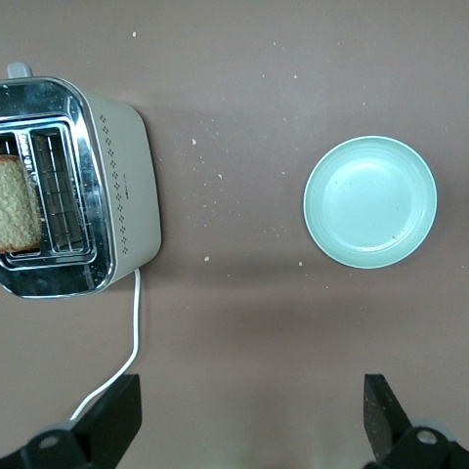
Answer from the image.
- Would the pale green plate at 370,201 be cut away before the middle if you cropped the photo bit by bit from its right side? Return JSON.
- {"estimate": "yes"}
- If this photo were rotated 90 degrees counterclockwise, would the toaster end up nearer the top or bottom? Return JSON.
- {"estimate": "bottom"}
